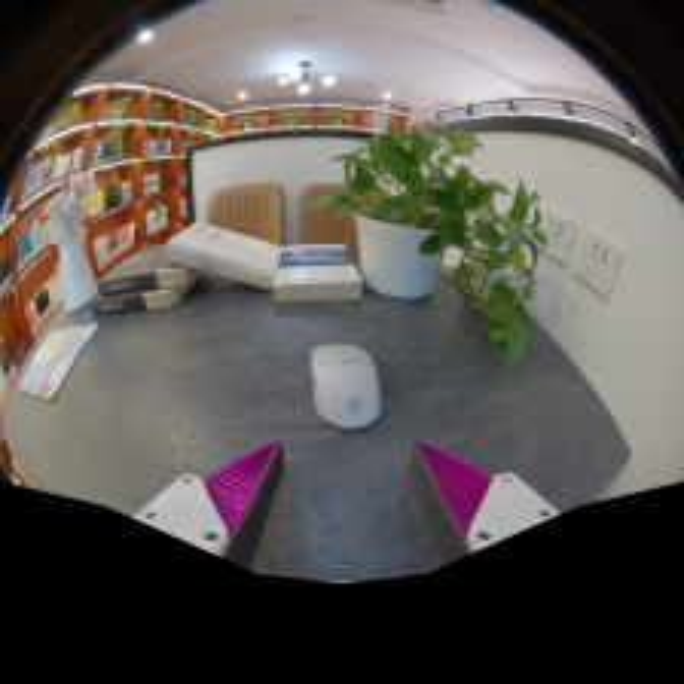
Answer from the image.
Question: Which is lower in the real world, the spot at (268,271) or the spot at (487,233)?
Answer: The one that's lower is the spot at (268,271).

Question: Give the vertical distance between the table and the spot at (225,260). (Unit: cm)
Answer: Measured up from the table, the spot at (225,260) is at 6.4 cm.

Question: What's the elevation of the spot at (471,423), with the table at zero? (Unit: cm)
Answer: Measured up from the table, the spot at (471,423) is at 0.0 cm.

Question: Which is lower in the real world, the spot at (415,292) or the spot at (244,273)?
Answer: Of the spot at (415,292) and the spot at (244,273), the spot at (415,292) is lower.

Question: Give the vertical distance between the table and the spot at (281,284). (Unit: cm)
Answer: The spot at (281,284) is 2.9 cm above the table.

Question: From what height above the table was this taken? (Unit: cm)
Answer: The camera is 20.2 cm above the table.

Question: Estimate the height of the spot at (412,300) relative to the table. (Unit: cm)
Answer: The spot at (412,300) is 0.0 cm above the table.

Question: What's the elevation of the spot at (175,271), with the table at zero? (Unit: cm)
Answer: The spot at (175,271) is 5.9 cm above the table.

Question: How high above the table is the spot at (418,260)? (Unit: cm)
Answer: Measured up from the table, the spot at (418,260) is at 7.6 cm.

